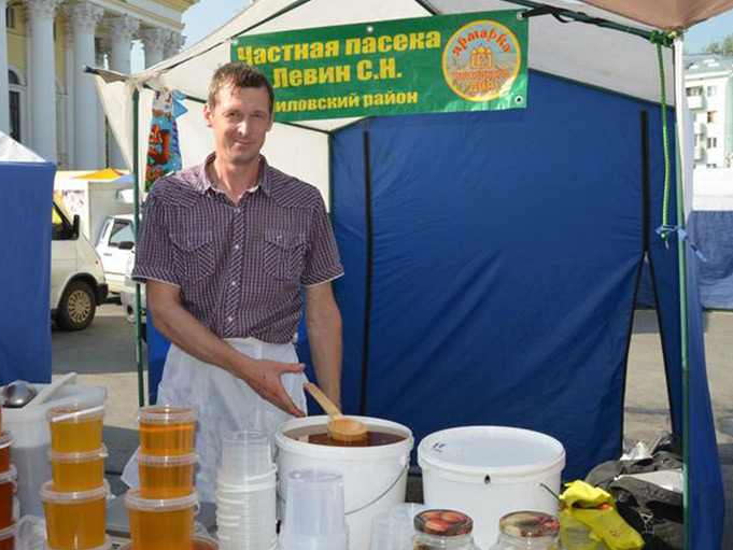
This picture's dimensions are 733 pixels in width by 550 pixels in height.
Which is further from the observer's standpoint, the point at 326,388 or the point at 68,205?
the point at 68,205

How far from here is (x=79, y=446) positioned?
1.74 m

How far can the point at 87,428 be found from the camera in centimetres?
175

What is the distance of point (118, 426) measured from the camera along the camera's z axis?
7.63m

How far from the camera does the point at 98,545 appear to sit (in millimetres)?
1704

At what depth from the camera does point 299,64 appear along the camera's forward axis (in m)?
4.52

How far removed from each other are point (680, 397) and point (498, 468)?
3613mm

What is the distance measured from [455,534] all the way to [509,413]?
4.27 m

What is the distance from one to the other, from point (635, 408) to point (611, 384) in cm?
324

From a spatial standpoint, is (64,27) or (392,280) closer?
(392,280)

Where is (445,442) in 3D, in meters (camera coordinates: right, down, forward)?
(0.20, 0.43, 2.14)

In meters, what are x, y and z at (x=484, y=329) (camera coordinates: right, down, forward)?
(0.83, 0.38, 5.76)

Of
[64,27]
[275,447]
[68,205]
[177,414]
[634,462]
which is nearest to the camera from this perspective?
[177,414]

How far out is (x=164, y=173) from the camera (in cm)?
552

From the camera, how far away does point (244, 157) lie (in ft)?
8.48

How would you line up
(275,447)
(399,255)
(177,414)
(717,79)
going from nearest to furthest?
(177,414) → (275,447) → (399,255) → (717,79)

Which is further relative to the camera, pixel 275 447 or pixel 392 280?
pixel 392 280

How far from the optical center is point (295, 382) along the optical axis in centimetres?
289

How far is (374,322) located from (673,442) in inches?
87.3

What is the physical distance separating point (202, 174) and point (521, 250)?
10.8ft

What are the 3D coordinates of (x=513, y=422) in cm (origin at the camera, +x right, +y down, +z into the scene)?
(103, 103, 578)

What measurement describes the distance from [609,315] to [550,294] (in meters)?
0.41

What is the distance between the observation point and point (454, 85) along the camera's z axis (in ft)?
14.2
